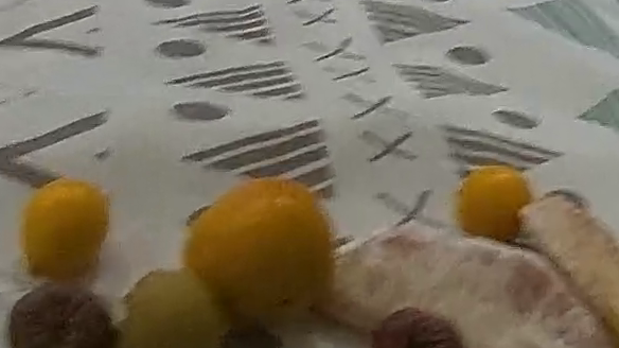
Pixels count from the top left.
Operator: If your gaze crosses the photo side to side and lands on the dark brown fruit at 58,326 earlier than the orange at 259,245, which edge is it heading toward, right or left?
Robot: right
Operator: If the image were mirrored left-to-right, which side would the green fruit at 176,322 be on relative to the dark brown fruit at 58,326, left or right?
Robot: left
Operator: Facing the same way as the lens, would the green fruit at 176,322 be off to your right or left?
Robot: left
